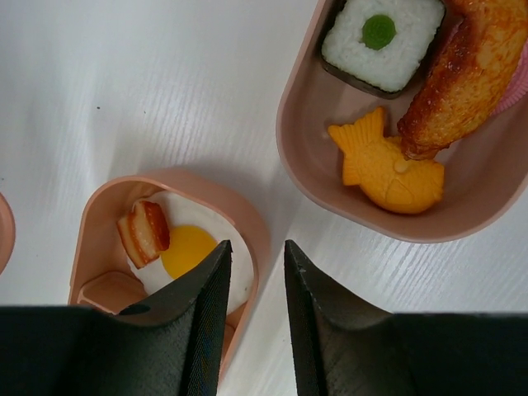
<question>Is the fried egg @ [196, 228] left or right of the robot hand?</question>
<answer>Pretty sure it's left.</answer>
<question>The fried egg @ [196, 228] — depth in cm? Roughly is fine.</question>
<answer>Estimated at 19 cm.</answer>
